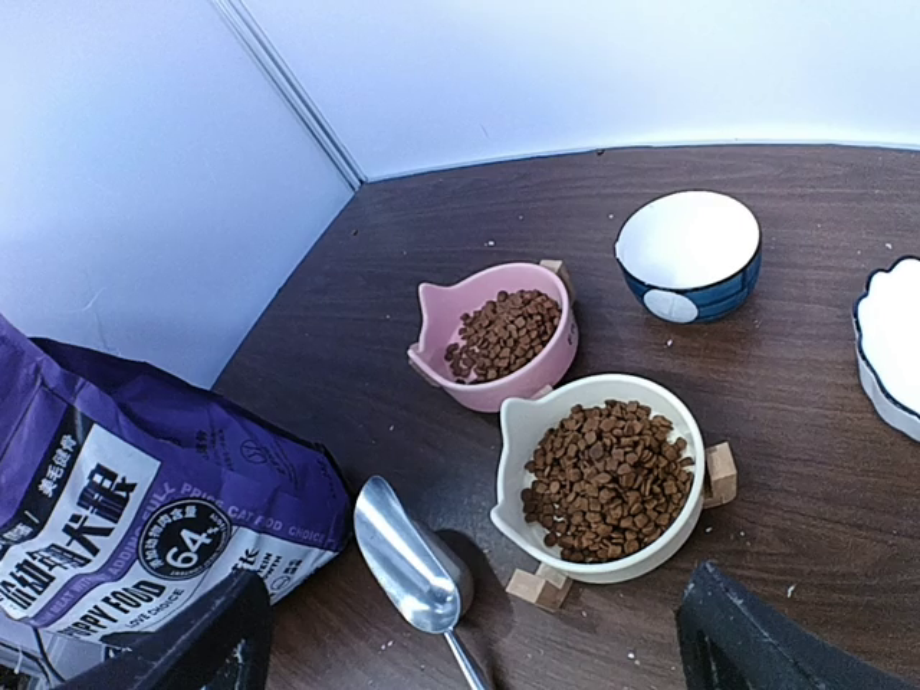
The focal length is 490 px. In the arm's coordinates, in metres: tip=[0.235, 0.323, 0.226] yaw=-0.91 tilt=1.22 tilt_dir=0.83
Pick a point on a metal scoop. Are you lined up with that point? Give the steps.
Metal scoop: pixel (420, 574)
Spot straight below the gripper: (636, 662)
Gap right in the image ≈ -0.123 m
Gap up in the image ≈ 0.069 m
Image right, in the arm's axes = (cos(yaw), sin(yaw)) = (cos(-0.91), sin(-0.91)) = (0.614, -0.790)
Image up, in the arm's axes = (-sin(yaw), cos(yaw)) = (0.790, 0.614)
Move = gap right × image right + gap up × image up = -0.123 × (0.614, -0.790) + 0.069 × (0.790, 0.614) = (-0.021, 0.140) m
New position = tip + move = (0.235, 0.323) + (-0.021, 0.140) = (0.214, 0.463) m
Distance to move = √((-0.021)² + 0.140²) = 0.142 m
Lined up (within 0.02 m)? 0.142 ≥ 0.02, so no
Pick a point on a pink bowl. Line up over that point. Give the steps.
Pink bowl: pixel (446, 305)
Spot straight below the gripper: (636, 662)
Gap right in the image ≈ -0.098 m
Gap up in the image ≈ 0.296 m
Image right, in the arm's axes = (cos(yaw), sin(yaw)) = (cos(-0.91), sin(-0.91)) = (0.614, -0.790)
Image up, in the arm's axes = (-sin(yaw), cos(yaw)) = (0.790, 0.614)
Move = gap right × image right + gap up × image up = -0.098 × (0.614, -0.790) + 0.296 × (0.790, 0.614) = (0.174, 0.259) m
New position = tip + move = (0.235, 0.323) + (0.174, 0.259) = (0.409, 0.582) m
Distance to move = √(0.174² + 0.259²) = 0.312 m
Already lined up (within 0.02 m)? 0.312 ≥ 0.02, so no
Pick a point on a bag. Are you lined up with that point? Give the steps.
Bag: pixel (145, 488)
Spot straight below the gripper: (636, 662)
Gap right in the image ≈ -0.219 m
Gap up in the image ≈ 0.075 m
Image right, in the arm's axes = (cos(yaw), sin(yaw)) = (cos(-0.91), sin(-0.91)) = (0.614, -0.790)
Image up, in the arm's axes = (-sin(yaw), cos(yaw)) = (0.790, 0.614)
Move = gap right × image right + gap up × image up = -0.219 × (0.614, -0.790) + 0.075 × (0.790, 0.614) = (-0.075, 0.219) m
New position = tip + move = (0.235, 0.323) + (-0.075, 0.219) = (0.160, 0.542) m
Distance to move = √((-0.075)² + 0.219²) = 0.231 m
Lined up (within 0.02 m)? 0.231 ≥ 0.02, so no
